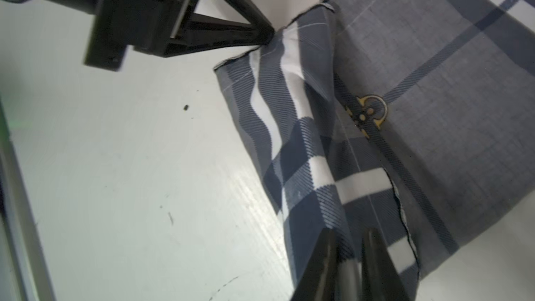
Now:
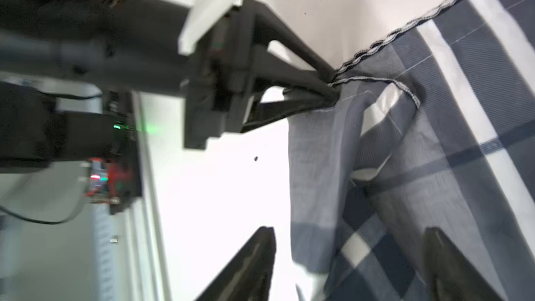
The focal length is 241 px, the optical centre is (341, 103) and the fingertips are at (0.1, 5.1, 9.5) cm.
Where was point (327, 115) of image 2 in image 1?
[271, 45]
